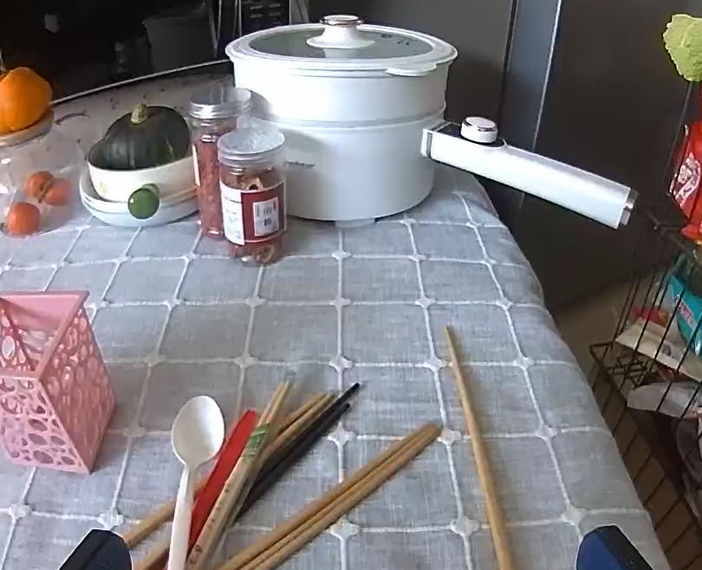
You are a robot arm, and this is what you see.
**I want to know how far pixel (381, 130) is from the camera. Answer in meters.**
Roughly 0.483 m.

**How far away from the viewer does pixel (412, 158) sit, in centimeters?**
Roughly 52.1 cm.

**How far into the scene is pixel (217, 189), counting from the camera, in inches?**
Roughly 19.4 in.

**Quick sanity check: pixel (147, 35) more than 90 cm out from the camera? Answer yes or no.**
No.

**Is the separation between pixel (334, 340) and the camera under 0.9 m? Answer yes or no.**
Yes.

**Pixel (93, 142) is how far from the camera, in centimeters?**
Roughly 62.8 cm.

